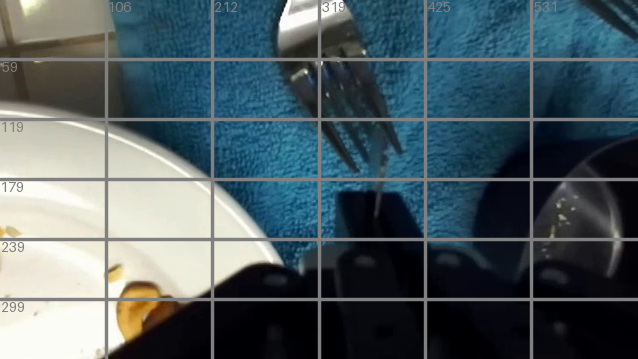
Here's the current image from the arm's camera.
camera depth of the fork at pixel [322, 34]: 0.218 metres
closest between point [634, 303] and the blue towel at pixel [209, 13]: point [634, 303]
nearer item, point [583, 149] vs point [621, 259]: point [583, 149]
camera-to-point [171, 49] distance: 0.204 metres
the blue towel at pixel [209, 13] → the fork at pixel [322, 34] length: 0.040 metres
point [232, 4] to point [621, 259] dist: 0.185 metres
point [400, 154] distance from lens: 0.218 metres
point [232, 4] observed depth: 0.207 metres
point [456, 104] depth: 0.242 metres
